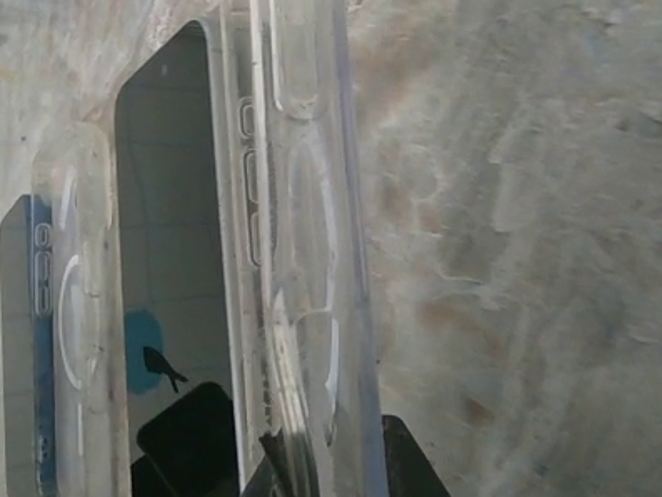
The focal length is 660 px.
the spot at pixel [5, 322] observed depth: 34.6 cm
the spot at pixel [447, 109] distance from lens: 11.1 cm
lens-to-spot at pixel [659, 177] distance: 8.2 cm
